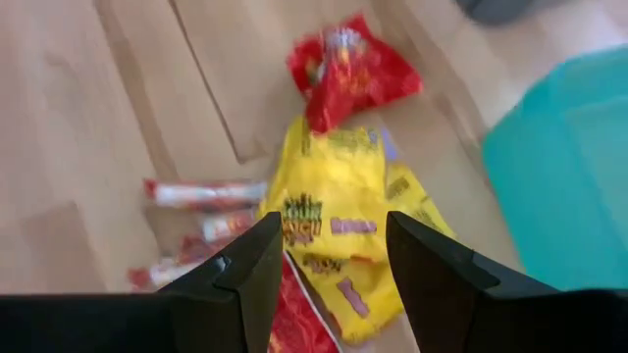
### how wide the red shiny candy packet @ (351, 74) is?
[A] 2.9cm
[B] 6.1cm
[B] 6.1cm

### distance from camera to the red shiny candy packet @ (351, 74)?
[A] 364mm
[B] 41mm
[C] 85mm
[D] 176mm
[D] 176mm

